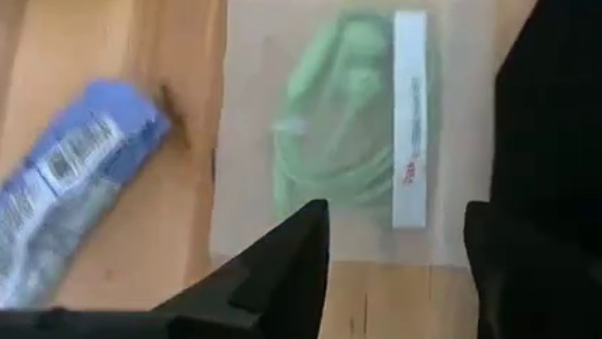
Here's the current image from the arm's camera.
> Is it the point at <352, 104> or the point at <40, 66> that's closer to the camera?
the point at <352, 104>
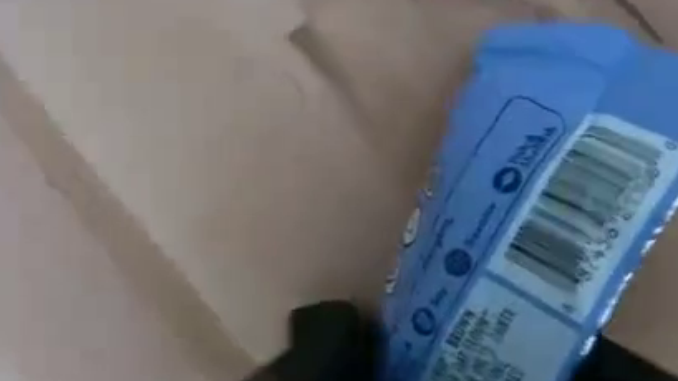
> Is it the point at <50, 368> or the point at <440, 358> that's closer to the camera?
the point at <440, 358>
